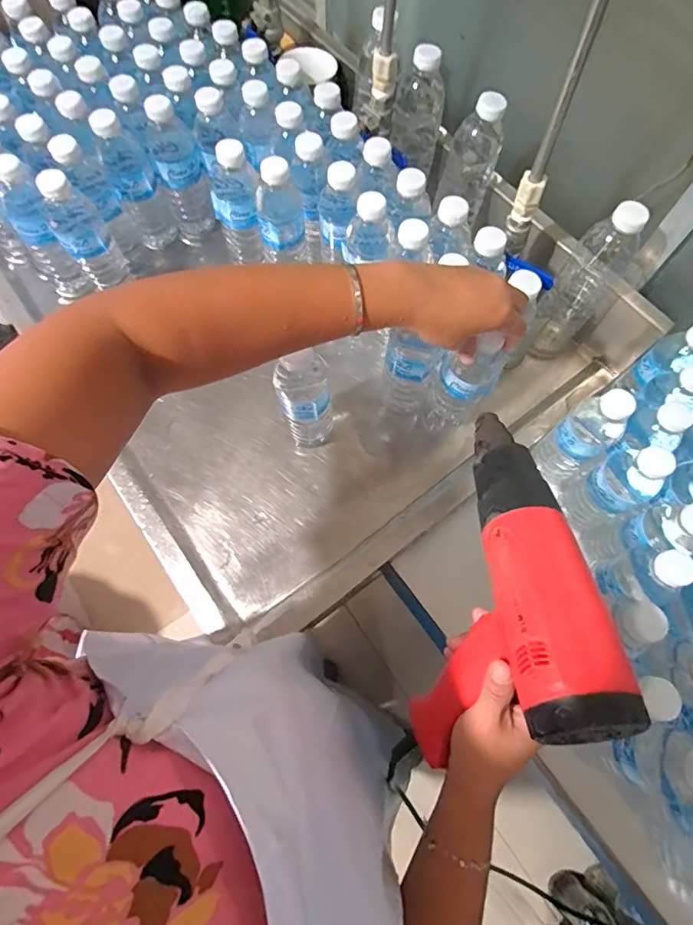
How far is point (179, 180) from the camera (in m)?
0.609
